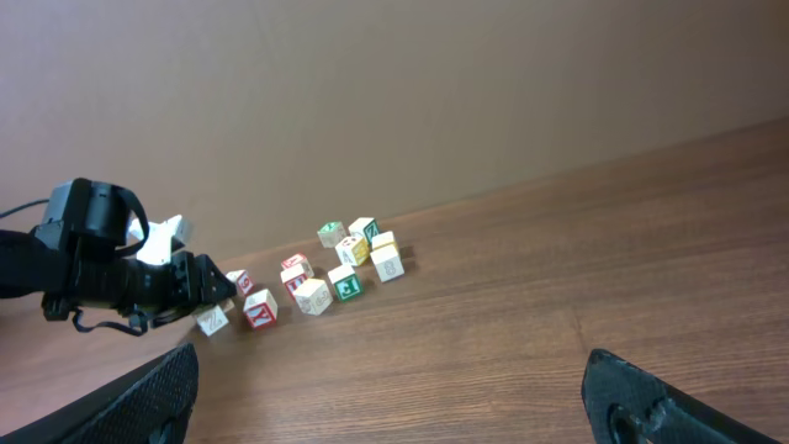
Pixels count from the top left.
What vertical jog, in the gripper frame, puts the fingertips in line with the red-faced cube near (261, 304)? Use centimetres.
down: 21.7 cm
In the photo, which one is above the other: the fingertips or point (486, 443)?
the fingertips
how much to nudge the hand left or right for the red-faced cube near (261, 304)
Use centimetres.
left: 15.6 cm
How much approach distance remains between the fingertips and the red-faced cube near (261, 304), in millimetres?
roughly 321 mm
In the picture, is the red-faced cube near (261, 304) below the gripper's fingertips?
no
